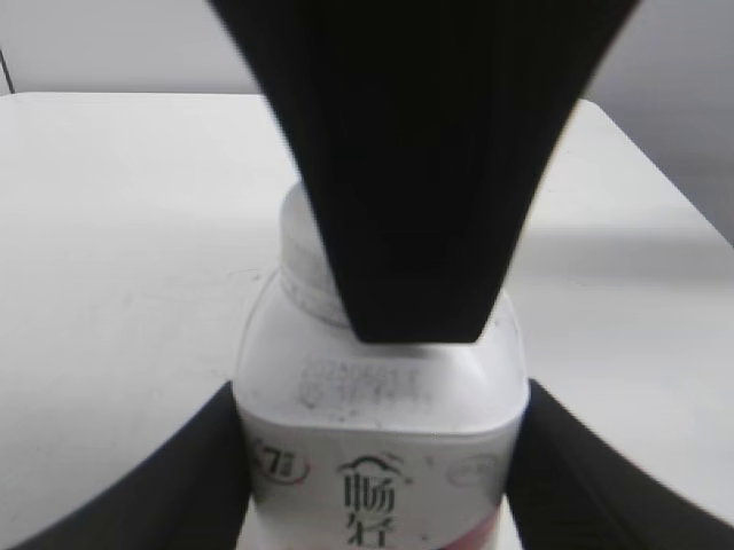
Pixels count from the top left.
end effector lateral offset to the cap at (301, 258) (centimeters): left 1.4
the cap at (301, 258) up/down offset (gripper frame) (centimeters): up 4.1
